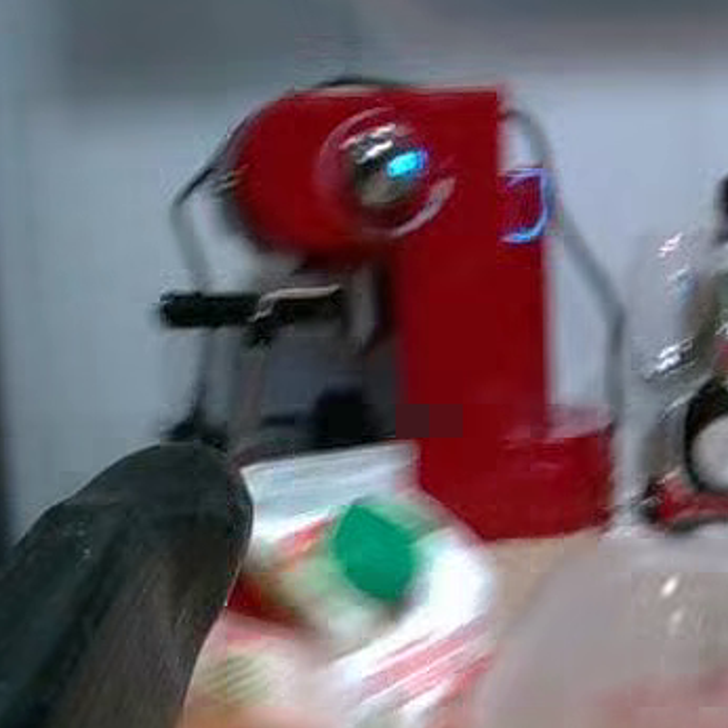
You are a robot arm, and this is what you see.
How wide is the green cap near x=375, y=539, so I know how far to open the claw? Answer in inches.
about 1.0 inches

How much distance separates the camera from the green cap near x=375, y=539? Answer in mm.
about 220 millimetres

